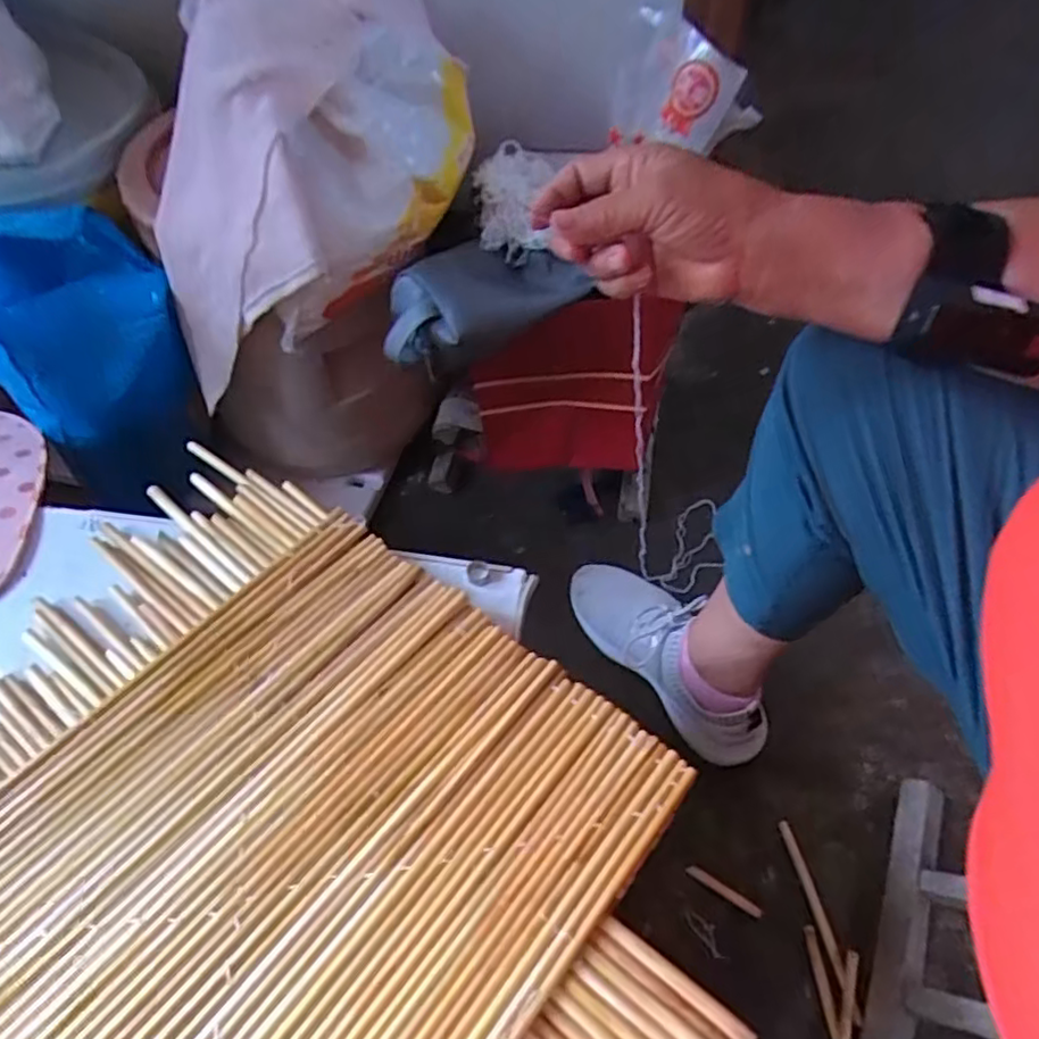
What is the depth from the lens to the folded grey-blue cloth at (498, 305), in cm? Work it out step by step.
Edges: (385, 354), (556, 255)
True size parallel to the image plane ≈ 17.4 cm
Size in the image = √((556 − 385)² + (354 − 255)²) = 198 px
Focal length ≈ 720 px
Depth = focal length × true size ÷ size in the image = 720 × 17.4 ÷ 198 = 63.3 cm
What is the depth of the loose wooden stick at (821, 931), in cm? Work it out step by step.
Edges: (787, 823), (838, 1038)
True size parallel to the image plane ≈ 20.2 cm
Size in the image = √((838 − 787)² + (1038 − 823)²) = 221 px
Depth = focal length × true size ÷ size in the image = 720 × 20.2 ÷ 221 = 65.8 cm
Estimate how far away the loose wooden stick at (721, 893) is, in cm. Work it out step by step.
Edges: (687, 867), (762, 916)
True size parallel to the image plane ≈ 8.3 cm
Size in the image = √((762 − 687)² + (916 − 867)²) = 90 px
Depth = focal length × true size ÷ size in the image = 720 × 8.3 ÷ 90 = 66.4 cm
